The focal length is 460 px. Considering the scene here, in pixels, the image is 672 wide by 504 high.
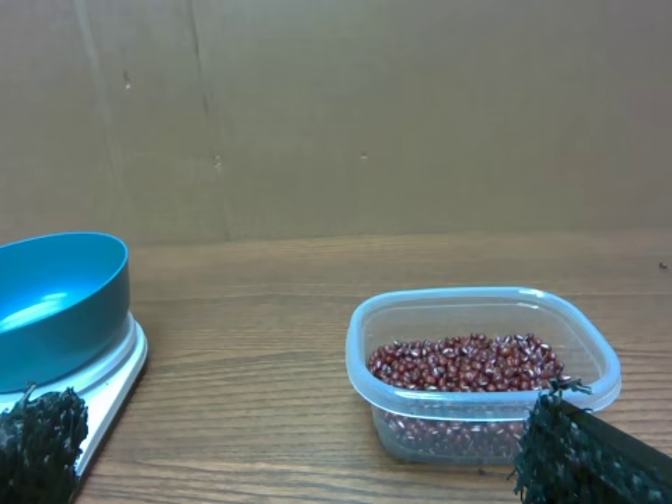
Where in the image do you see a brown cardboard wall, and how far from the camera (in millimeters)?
[314,112], 561 millimeters

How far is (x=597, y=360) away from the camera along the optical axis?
0.28 metres

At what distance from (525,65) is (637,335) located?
0.31m

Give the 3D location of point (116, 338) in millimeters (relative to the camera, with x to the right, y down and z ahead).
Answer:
(-179, 70, 362)

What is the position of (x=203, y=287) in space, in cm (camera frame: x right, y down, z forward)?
(-15.5, 4.2, 52.4)

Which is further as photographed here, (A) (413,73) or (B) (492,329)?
(A) (413,73)

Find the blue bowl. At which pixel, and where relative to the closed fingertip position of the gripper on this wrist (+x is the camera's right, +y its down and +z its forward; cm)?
(13, 308), offset (-29.1, 1.8, 30.4)

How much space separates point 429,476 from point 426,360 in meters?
0.07

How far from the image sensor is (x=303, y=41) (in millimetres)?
524

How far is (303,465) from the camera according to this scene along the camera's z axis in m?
0.30

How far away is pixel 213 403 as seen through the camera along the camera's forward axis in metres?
0.36

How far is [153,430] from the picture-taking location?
333mm

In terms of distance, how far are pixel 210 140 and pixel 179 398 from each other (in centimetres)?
34.3

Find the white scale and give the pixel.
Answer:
(91, 392)

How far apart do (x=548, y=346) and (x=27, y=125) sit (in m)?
0.66

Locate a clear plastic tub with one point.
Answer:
(482, 311)

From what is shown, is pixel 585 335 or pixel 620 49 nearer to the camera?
pixel 585 335

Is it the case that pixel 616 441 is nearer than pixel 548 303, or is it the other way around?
pixel 616 441

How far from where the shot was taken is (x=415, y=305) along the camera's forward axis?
0.35 metres

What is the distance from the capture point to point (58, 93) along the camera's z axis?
557 millimetres

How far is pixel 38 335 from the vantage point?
29.1 cm
